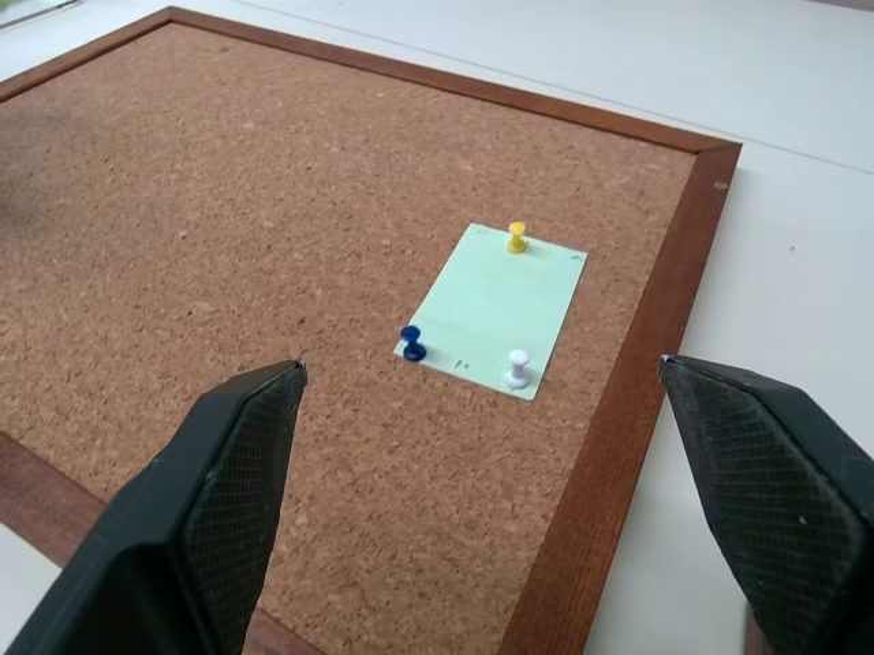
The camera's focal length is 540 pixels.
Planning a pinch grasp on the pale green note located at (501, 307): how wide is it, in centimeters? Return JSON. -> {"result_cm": 5.1}
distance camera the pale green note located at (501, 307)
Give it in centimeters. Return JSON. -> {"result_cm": 19.9}
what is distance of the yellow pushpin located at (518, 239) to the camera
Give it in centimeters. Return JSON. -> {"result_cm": 21.3}
